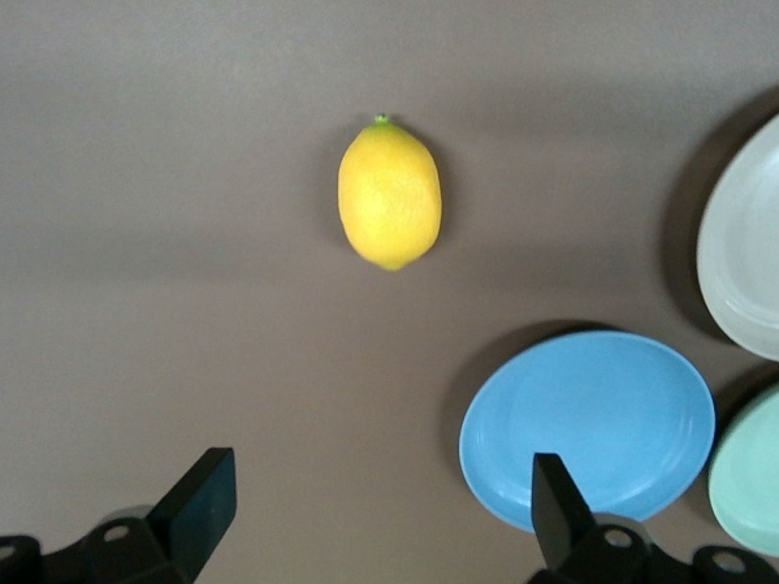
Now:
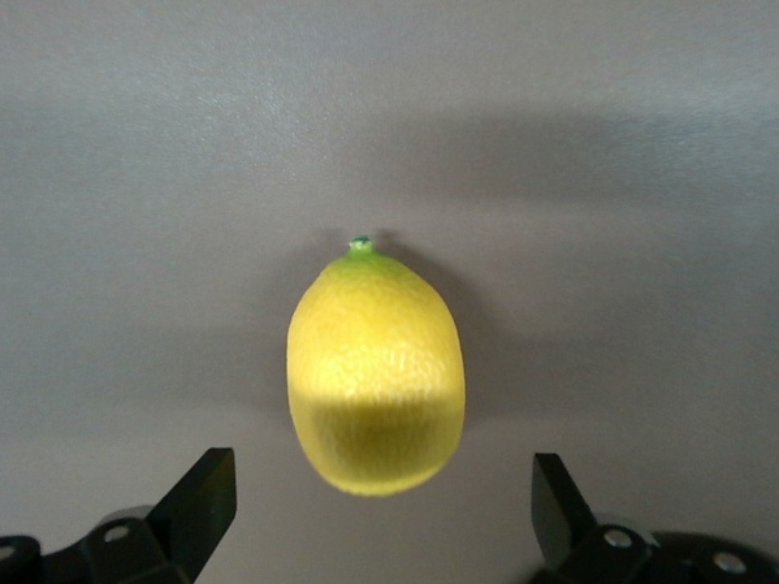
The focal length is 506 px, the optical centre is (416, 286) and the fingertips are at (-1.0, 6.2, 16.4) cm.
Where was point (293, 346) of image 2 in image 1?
[343, 174]
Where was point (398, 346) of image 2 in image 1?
[403, 169]
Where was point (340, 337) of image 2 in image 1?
[371, 164]
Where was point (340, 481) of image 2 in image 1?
[369, 255]
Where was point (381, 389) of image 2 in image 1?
[393, 194]
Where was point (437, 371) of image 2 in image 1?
[424, 185]
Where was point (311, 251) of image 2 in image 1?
[348, 128]
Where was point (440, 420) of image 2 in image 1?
[426, 213]
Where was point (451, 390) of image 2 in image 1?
[432, 196]
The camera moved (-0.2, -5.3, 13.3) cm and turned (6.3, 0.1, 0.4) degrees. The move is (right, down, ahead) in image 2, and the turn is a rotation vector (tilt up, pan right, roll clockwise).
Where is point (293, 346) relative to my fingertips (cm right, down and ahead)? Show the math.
Same point in image 1: (343, 174)
Lens distortion: small
With the camera's turn undone = (343, 174) rotated by (-6.3, -0.1, -0.4) degrees = (343, 232)
Disparity in y = 232 − 346 = -114 px
Pixels from centre = 232 − 286 = -54 px
Depth = (focal length × move down − pixels from centre × move ahead) / disparity = (506 × (-5.3) − (-54) × 13.3) / (-114) = (-2681.8 − (-718.2)) / (-114) = -1963.6 / (-114) = 17.2 cm
Right of the camera = (x − centre x) × depth / focal length = (293 − 416) × 17.2 / 506 = -4.2 cm
Down from the camera = (y − centre y) × depth / focal length = (346 − 286) × 17.2 / 506 = 2.0 cm
Offset = (right, down, depth) − fingertips = (-4.2, 2.0, 17.2) − (-1.0, 6.2, 16.4) = (-3.2, -4.2, 0.8) cm
Between the fingers? no
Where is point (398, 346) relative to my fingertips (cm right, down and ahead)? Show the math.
Same point in image 1: (403, 169)
Lens distortion: small
With the camera's turn undone = (403, 169) rotated by (-6.3, -0.1, -0.4) degrees = (402, 226)
Disparity in y = 226 − 346 = -120 px
Pixels from centre = 226 − 286 = -60 px
Depth = (focal length × move down − pixels from centre × move ahead) / disparity = (506 × (-5.3) − (-60) × 13.3) / (-120) = (-2681.8 − (-798)) / (-120) = -1883.8 / (-120) = 15.7 cm
Right of the camera = (x − centre x) × depth / focal length = (398 − 416) × 15.7 / 506 = -0.6 cm
Down from the camera = (y − centre y) × depth / focal length = (346 − 286) × 15.7 / 506 = 1.9 cm
Offset = (right, down, depth) − fingertips = (-0.6, 1.9, 15.7) − (-1.0, 6.2, 16.4) = (0.4, -4.3, -0.7) cm
Between the fingers? no
